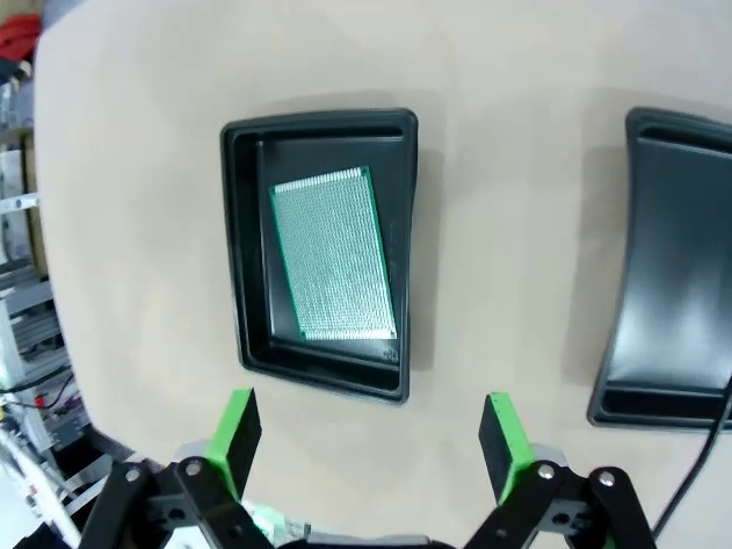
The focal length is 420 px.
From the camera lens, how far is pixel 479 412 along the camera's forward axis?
0.283 metres

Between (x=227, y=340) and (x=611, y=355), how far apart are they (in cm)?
30.4

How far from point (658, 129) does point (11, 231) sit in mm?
2209

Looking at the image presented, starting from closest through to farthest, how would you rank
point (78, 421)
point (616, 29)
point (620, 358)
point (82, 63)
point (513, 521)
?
point (513, 521)
point (616, 29)
point (620, 358)
point (82, 63)
point (78, 421)

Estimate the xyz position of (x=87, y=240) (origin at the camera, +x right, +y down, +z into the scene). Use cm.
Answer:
(-32.1, -4.1, 40.3)

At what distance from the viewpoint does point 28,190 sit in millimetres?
1285

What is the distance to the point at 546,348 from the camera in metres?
0.255

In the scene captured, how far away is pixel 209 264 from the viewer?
1.112ft

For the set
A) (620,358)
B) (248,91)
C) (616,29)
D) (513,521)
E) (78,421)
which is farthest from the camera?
(78,421)

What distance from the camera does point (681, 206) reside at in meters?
0.198

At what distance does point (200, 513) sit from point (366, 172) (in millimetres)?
228

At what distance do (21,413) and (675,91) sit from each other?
1.786m

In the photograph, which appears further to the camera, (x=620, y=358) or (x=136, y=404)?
(x=136, y=404)

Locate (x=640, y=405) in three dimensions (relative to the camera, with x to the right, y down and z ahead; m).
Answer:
(0.180, 0.084, 0.219)

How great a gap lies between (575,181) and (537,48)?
85 mm

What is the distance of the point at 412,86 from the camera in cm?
24.3

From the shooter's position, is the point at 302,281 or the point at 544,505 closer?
the point at 544,505

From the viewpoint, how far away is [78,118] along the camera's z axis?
365mm

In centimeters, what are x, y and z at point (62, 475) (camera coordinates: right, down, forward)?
(-183.9, 119.9, 180.6)

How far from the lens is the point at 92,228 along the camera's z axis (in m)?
0.394

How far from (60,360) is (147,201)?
4.447 ft

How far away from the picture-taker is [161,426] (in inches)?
17.27

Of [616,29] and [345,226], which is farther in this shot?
[345,226]
